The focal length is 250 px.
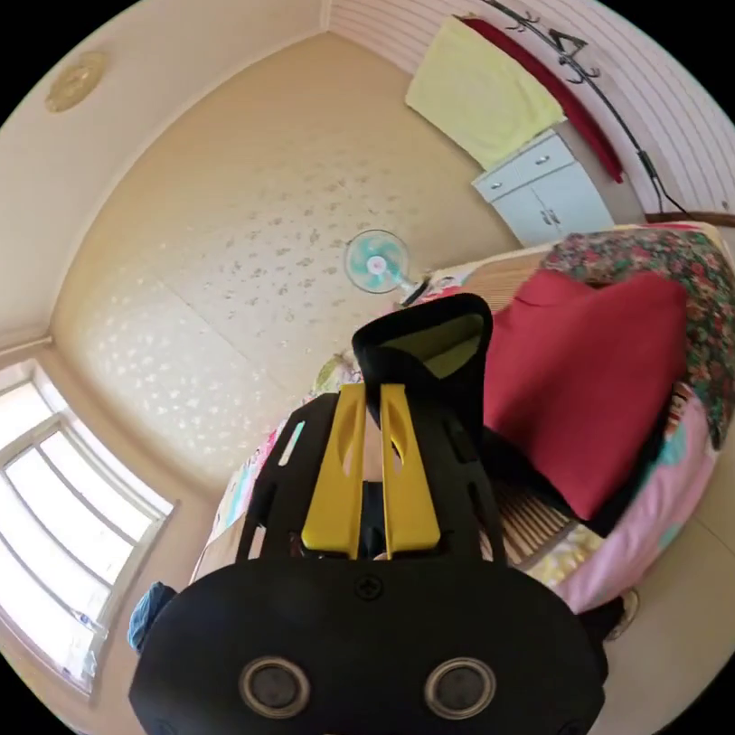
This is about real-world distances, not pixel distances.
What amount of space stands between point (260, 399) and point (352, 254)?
1304mm

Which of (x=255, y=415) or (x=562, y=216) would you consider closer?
(x=562, y=216)

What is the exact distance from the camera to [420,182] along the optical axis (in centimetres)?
167.4

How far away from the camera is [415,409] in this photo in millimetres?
100

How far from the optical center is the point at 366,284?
157.0cm

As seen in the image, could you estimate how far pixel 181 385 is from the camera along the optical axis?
1802mm

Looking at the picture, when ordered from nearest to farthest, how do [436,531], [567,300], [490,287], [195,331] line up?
[436,531]
[567,300]
[490,287]
[195,331]

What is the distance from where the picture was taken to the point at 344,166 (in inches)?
62.46

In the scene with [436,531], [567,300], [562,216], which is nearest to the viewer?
[436,531]

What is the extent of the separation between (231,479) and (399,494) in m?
2.477

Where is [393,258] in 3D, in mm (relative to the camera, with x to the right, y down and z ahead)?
(158, -663, 1454)

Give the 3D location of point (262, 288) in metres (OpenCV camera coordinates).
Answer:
(-0.773, -0.595, 1.741)

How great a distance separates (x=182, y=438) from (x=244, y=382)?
2.924 feet

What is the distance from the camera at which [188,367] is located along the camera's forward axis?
1783 millimetres

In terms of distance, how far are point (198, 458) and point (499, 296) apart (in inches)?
102.46

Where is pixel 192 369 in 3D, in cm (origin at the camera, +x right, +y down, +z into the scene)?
(-144.9, -1.5, 179.1)

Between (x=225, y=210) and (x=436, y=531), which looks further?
(x=225, y=210)

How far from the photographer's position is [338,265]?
1769 mm

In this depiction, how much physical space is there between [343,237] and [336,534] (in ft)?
6.411

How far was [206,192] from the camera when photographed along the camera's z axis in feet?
4.878

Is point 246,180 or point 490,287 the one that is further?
point 246,180

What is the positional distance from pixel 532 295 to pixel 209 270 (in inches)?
80.82

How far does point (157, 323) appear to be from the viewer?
165.8cm
